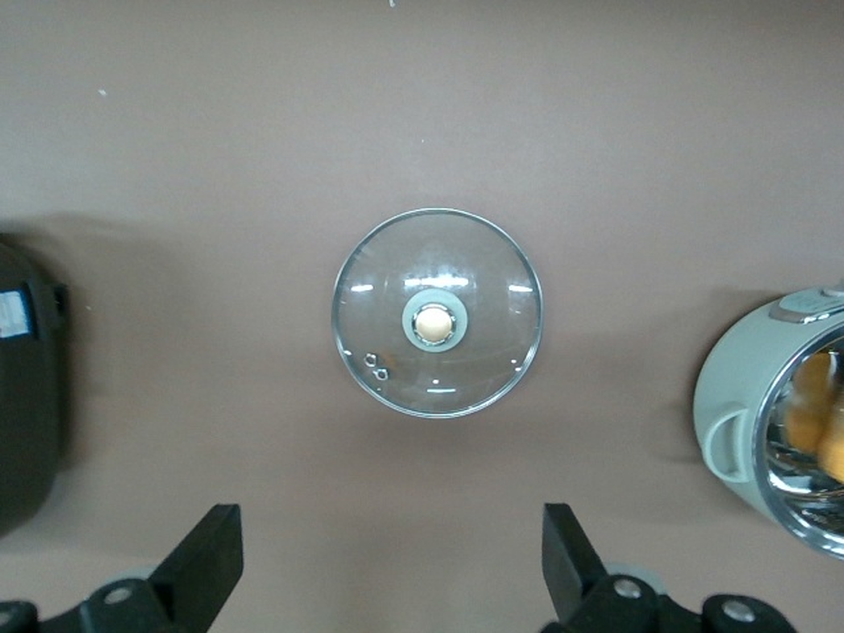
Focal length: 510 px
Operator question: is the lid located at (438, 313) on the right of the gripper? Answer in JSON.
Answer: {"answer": true}
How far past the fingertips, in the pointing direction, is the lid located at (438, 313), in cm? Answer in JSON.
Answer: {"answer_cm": 39.9}
